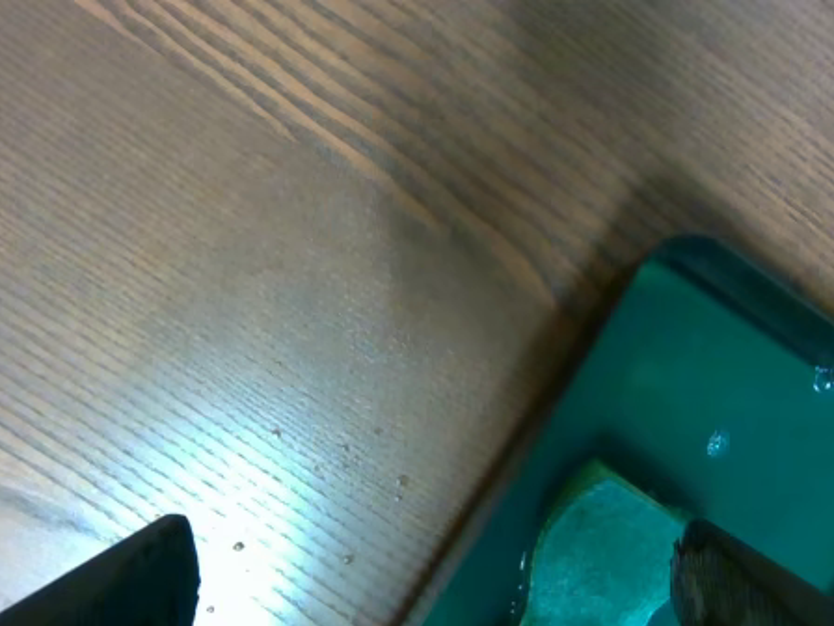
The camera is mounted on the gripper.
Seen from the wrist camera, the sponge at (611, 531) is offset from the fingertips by 7.3 cm to the right.
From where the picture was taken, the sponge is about 24.9 cm away.
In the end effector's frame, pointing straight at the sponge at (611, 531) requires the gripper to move down.
